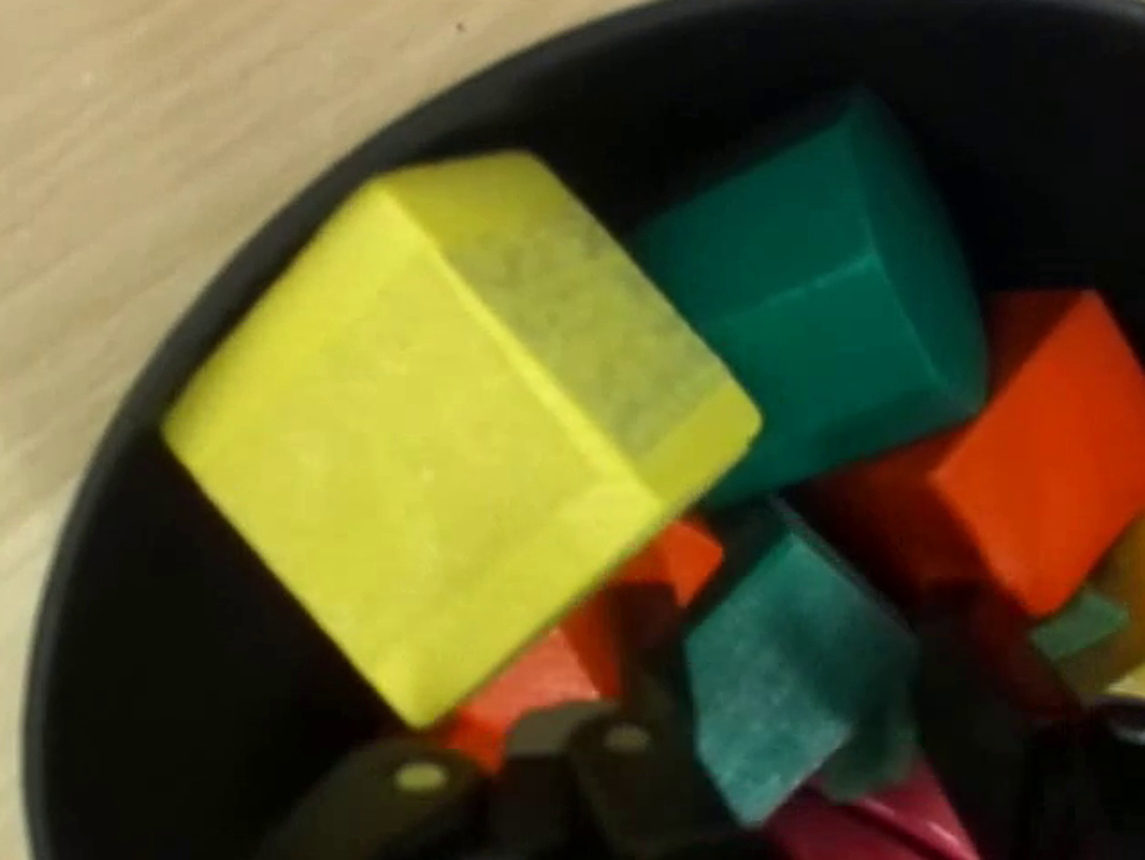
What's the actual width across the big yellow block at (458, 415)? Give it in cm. 4.7
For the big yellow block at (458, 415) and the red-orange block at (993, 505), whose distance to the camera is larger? red-orange block
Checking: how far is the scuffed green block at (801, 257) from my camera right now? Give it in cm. 13.4
